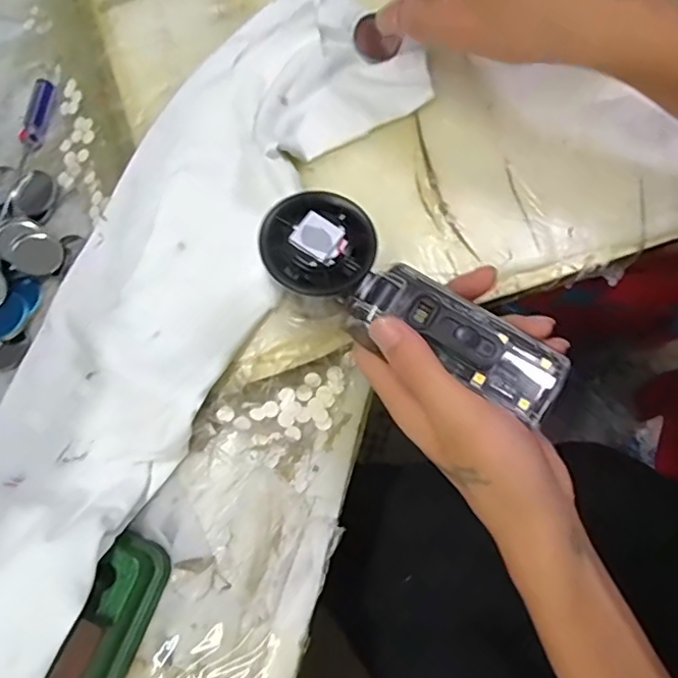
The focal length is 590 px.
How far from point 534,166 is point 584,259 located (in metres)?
0.069

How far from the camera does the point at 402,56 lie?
0.406 metres

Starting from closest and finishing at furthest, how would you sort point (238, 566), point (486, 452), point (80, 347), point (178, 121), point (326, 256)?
point (486, 452)
point (326, 256)
point (238, 566)
point (80, 347)
point (178, 121)

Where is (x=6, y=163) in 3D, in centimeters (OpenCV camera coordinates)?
(-23.7, -12.4, 43.2)

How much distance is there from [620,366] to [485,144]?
856mm

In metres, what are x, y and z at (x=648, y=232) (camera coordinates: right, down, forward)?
(0.194, -0.066, 0.368)

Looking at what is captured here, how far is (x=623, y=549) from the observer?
43.1cm

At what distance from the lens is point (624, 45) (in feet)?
1.009

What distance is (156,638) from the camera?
0.316 m

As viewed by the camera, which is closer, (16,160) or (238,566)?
(238,566)

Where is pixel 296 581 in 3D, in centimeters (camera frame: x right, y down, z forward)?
(-2.4, 13.4, 31.7)

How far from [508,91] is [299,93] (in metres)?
0.138

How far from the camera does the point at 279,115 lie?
0.383 metres

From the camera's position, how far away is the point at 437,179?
37.7 cm

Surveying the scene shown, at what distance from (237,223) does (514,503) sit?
0.226 m

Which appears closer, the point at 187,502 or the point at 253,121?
the point at 187,502

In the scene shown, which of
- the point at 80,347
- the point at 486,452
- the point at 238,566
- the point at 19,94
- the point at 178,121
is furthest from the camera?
the point at 19,94

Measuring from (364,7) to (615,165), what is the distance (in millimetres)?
198

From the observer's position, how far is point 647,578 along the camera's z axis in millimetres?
420

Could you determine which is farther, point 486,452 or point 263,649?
point 263,649

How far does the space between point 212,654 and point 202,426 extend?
123 mm

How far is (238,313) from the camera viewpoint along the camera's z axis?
338 millimetres

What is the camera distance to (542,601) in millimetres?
266
